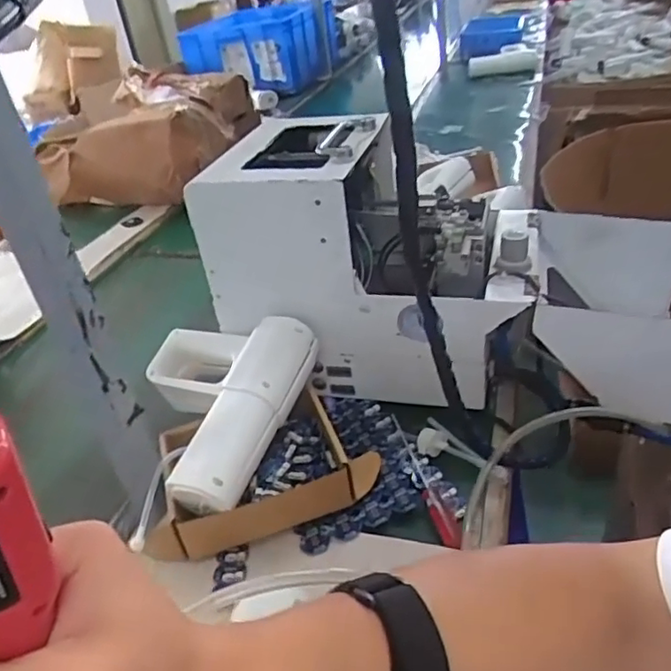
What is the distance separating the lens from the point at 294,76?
91.79 inches

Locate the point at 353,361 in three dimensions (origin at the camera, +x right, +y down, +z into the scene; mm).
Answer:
(20, 29, 679)

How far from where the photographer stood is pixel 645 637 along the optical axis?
1.008ft

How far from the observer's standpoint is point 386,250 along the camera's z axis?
0.679 metres

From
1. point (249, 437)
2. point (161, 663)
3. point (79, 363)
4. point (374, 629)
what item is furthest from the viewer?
point (249, 437)

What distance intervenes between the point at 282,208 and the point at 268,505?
27.8 centimetres

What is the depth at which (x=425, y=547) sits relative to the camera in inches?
20.97

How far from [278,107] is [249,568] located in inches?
69.19

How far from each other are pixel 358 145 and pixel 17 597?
1.977 ft

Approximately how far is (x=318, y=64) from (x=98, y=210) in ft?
4.578

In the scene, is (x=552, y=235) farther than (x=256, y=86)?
No

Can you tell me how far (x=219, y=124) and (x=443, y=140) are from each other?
60.3 centimetres

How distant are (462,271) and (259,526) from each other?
317 mm

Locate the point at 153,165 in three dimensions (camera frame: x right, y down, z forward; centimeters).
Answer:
(-39.0, -36.4, 130.9)

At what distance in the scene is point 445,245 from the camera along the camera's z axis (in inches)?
24.94

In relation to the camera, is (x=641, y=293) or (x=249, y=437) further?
(x=641, y=293)

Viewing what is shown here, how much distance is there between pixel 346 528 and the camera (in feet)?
1.859

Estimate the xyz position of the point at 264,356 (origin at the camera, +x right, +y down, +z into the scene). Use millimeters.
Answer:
(-71, 21, 610)

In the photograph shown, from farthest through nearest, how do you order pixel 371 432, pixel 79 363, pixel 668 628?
1. pixel 371 432
2. pixel 79 363
3. pixel 668 628

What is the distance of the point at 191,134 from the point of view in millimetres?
1313

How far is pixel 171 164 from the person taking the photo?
1316mm

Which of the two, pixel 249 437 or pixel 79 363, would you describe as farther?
pixel 249 437

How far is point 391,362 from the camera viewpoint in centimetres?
66.6
